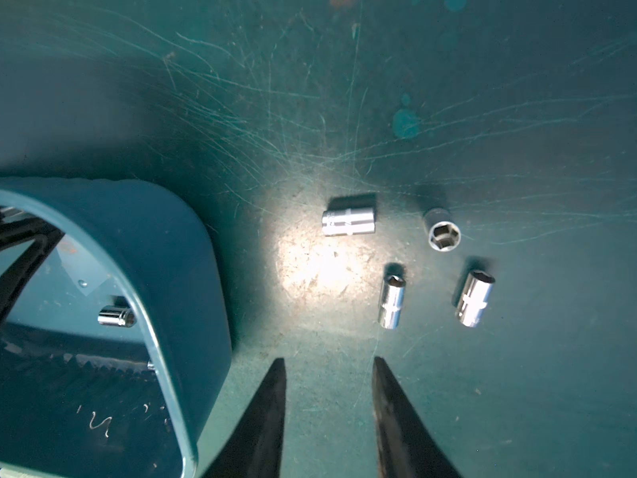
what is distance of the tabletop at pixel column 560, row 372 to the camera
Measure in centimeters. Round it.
15cm.

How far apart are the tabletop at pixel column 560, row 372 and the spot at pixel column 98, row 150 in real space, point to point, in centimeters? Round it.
29cm.

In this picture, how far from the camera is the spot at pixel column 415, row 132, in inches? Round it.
5in.

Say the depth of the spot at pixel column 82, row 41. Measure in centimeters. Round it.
13cm.

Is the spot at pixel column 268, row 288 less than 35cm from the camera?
Yes.

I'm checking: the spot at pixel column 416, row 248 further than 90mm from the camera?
Yes.

